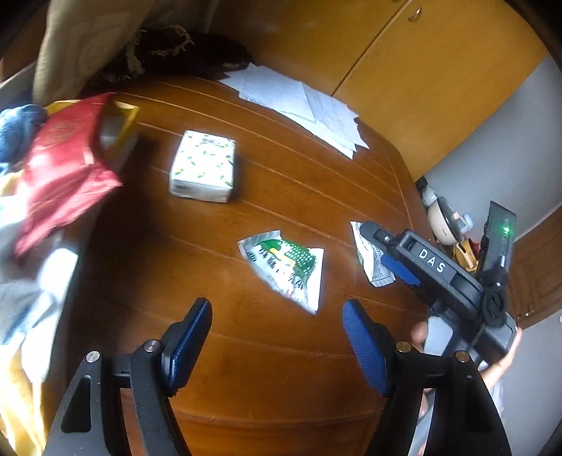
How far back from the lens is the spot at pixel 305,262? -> 0.209 m
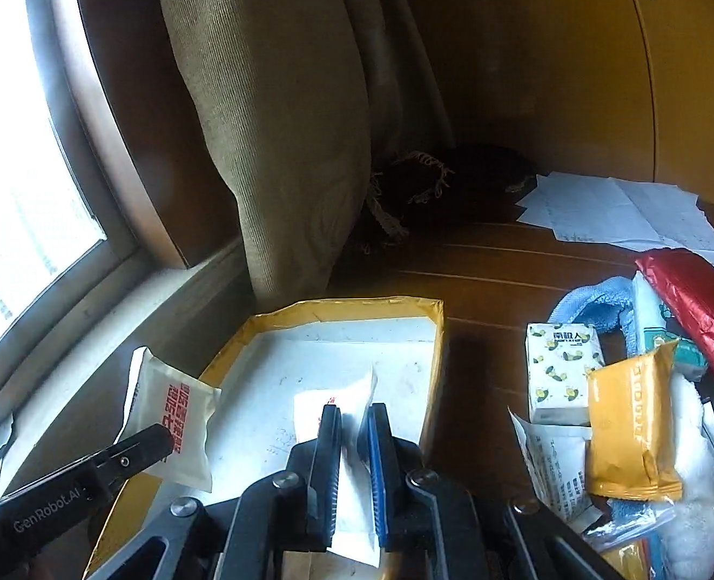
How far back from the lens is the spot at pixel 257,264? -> 0.298 m
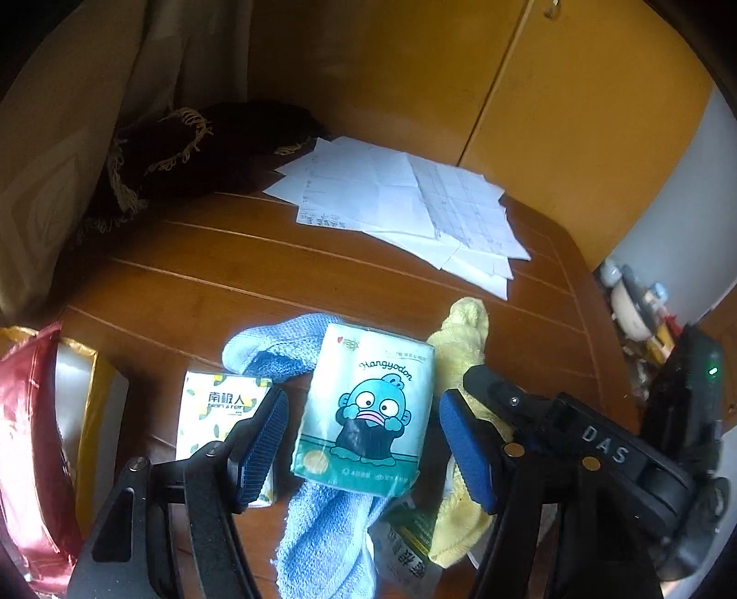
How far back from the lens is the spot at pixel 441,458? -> 0.170 m
